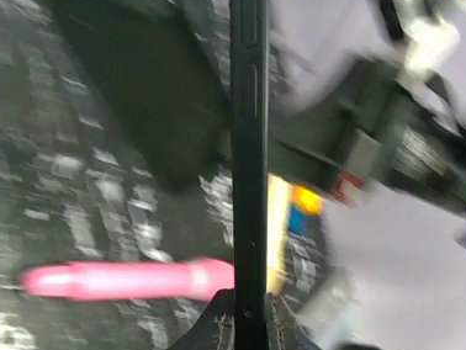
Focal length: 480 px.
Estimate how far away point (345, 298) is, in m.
0.895
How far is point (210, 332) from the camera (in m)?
0.107
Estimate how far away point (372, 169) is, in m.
0.325
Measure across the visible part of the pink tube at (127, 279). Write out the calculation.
True size ~ 3.2 cm
Opposite edges: (127, 263), (127, 298)
Apparent size = 298 - 263 = 35 px
